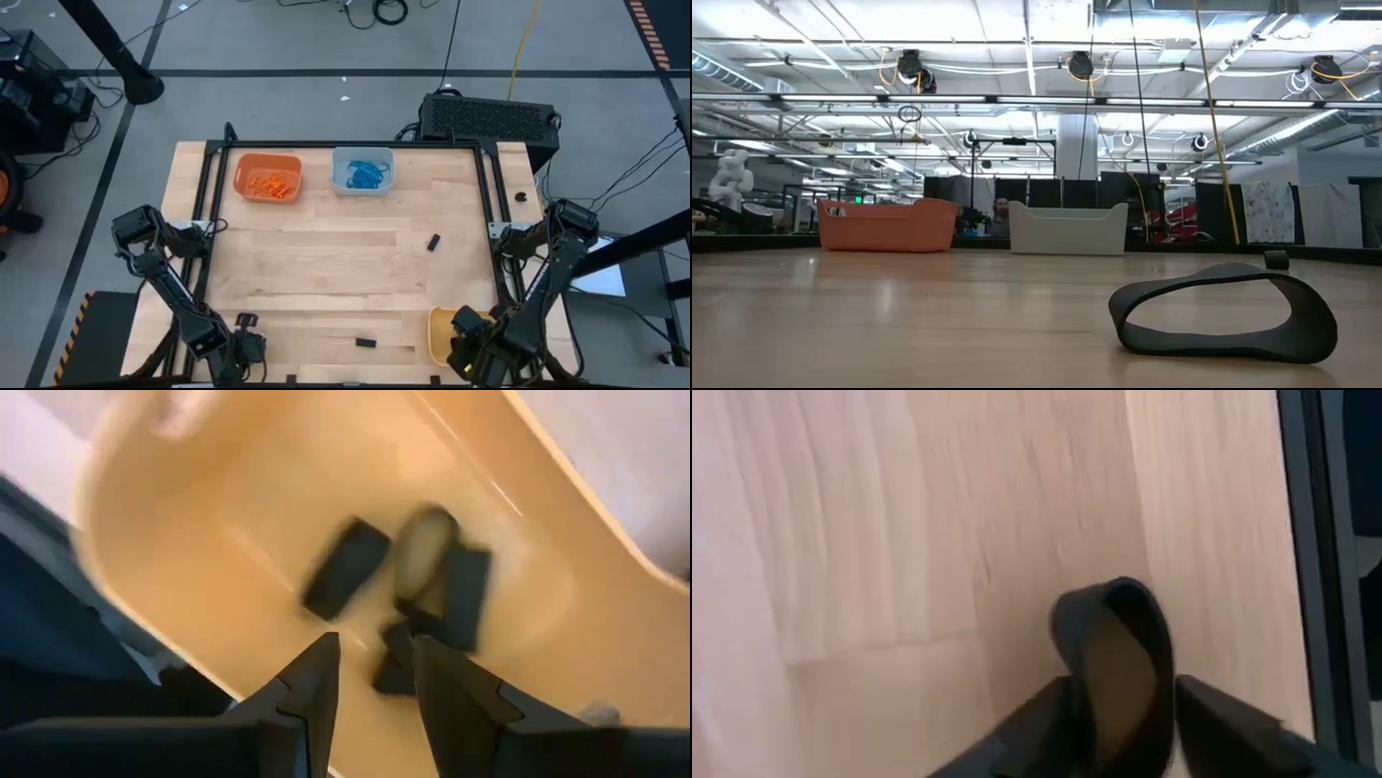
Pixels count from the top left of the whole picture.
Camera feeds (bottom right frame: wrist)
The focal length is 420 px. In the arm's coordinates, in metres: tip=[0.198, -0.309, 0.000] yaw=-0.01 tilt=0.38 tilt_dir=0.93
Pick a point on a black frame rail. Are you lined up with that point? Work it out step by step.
Black frame rail: pixel (1324, 570)
Going straight down, the gripper lands at: (1119, 698)
Error right in the picture ≈ 0.063 m
Error up in the picture ≈ 0.034 m
Picture right, in the arm's axes = (cos(yaw), sin(yaw)) = (cos(-0.01), sin(-0.01)) = (1.000, -0.010)
Picture up, in the arm's axes = (-sin(yaw), cos(yaw)) = (0.010, 1.000)
Move = error right · picture right + error up · picture up = 0.063 · (1.000, -0.010) + 0.034 · (0.010, 1.000) = (0.063, 0.033) m
New position = tip + move = (0.198, -0.309) + (0.063, 0.033) = (0.261, -0.276) m
Length of the move = √(0.063² + 0.033²) = 0.071 m
Lined up (within 0.02 m)? 0.071 ≥ 0.02, so no
